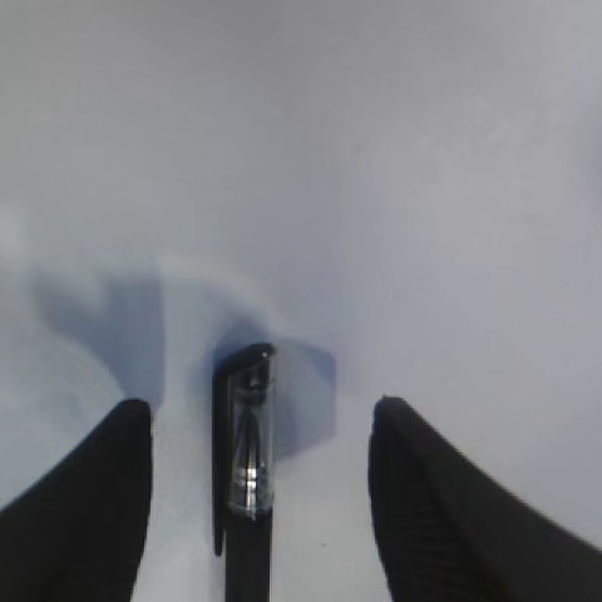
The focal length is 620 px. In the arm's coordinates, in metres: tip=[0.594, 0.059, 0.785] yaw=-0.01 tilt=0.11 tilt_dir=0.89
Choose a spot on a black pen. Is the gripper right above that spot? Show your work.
Black pen: pixel (245, 375)
Going straight down, the gripper lands at: (259, 433)
Offset right in the image: about -0.003 m
Offset up in the image: about 0.013 m
Image right, in the arm's axes = (cos(yaw), sin(yaw)) = (cos(-0.01), sin(-0.01)) = (1.000, -0.010)
Image up, in the arm's axes = (-sin(yaw), cos(yaw)) = (0.010, 1.000)
Move = offset right * image right + offset up * image up = -0.003 * (1.000, -0.010) + 0.013 * (0.010, 1.000) = (-0.003, 0.013) m
Target = tip + move = (0.594, 0.059) + (-0.003, 0.013) = (0.591, 0.072) m
Length of the move = sqrt((-0.003)^2 + 0.013^2) = 0.013 m
Lined up (within 0.02 m)? 0.013 < 0.02, so yes
